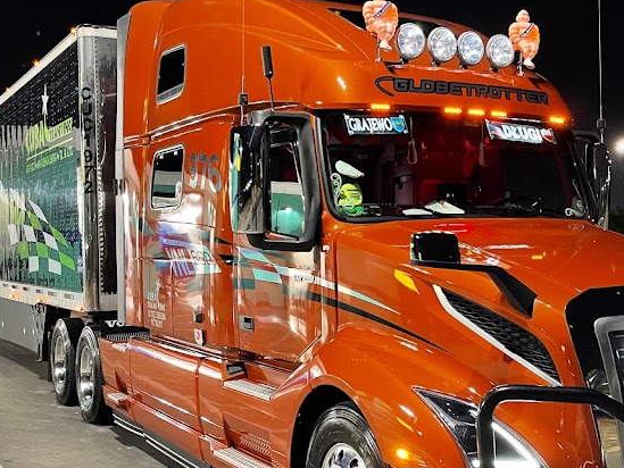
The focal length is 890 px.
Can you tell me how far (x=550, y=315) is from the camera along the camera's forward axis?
3.74 m

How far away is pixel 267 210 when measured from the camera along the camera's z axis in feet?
16.3

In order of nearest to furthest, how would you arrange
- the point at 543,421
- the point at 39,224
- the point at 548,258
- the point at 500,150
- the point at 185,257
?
the point at 543,421 → the point at 548,258 → the point at 500,150 → the point at 185,257 → the point at 39,224

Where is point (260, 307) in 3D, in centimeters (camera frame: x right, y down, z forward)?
(-31, 45, 546)

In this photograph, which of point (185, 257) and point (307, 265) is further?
point (185, 257)

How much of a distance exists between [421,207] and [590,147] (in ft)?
4.85

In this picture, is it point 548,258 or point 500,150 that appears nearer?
point 548,258

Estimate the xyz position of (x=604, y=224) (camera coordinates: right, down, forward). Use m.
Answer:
(1.88, -0.06, 5.64)

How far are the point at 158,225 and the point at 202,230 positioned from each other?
946 mm

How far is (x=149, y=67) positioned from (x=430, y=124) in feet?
10.3

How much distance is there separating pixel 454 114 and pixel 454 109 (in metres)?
0.03

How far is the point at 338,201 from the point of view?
15.8 ft

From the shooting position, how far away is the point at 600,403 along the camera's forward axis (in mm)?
3315

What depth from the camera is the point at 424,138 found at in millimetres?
5057

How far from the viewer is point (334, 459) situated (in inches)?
171

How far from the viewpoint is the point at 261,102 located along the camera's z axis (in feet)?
18.1

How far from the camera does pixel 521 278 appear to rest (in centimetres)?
397

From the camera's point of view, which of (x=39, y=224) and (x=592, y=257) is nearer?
(x=592, y=257)

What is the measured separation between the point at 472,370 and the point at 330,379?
80cm

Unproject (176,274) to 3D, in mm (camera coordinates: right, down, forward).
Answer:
(-1005, 301, 6748)

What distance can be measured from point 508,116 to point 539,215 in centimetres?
64

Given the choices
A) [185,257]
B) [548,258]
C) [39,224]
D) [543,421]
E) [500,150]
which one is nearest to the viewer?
[543,421]

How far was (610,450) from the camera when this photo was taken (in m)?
3.54
